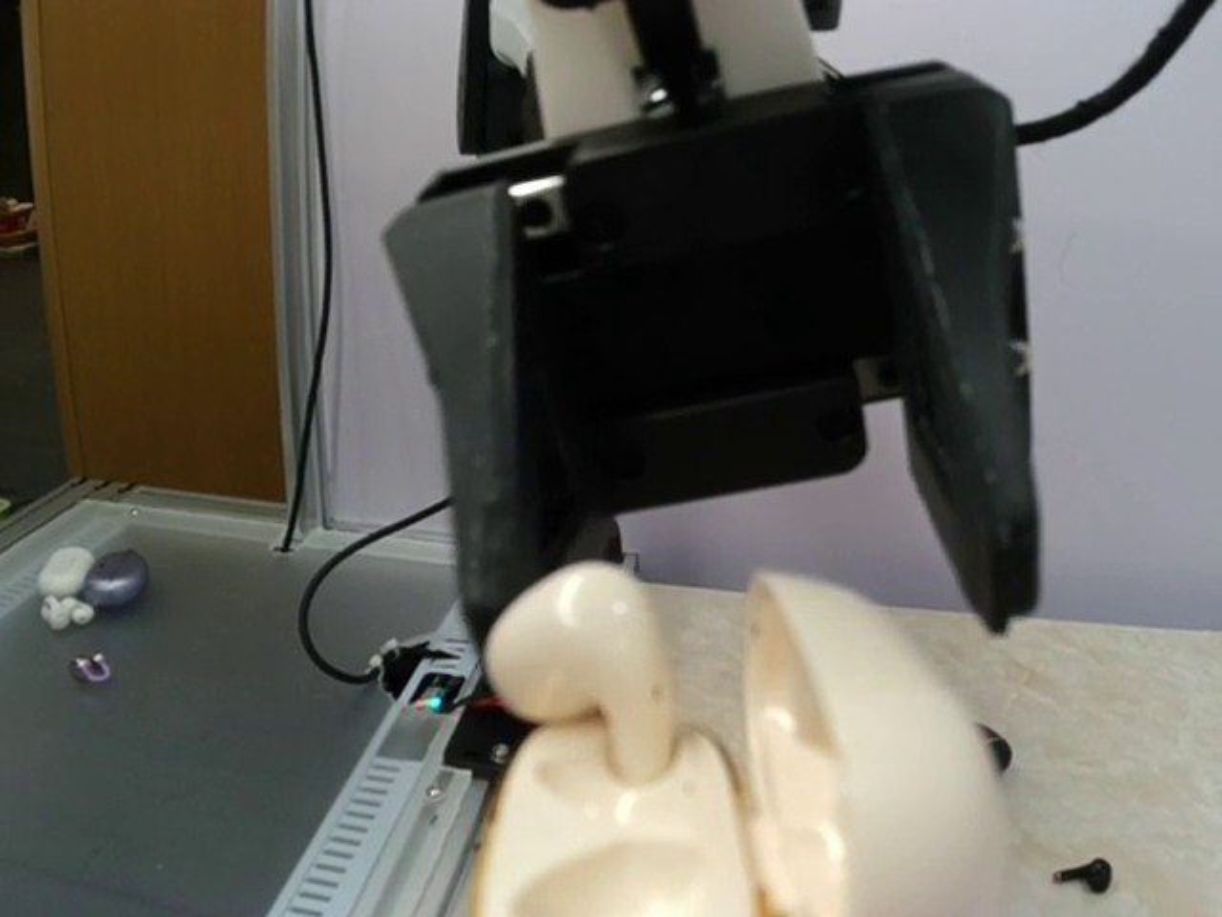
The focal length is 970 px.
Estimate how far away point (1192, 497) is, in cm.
74.9
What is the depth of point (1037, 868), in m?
0.485
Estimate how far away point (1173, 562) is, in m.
0.771
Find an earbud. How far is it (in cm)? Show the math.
Location: (575, 650)
Edge pixels: (511, 606), (673, 707)
Apparent span = sqrt((673 - 511)**2 + (707 - 606)**2) = 191 px
True span ~ 2.0 cm
Distance = focal length * true span / apparent span = 970 * 2.0 / 191 = 10.2 cm
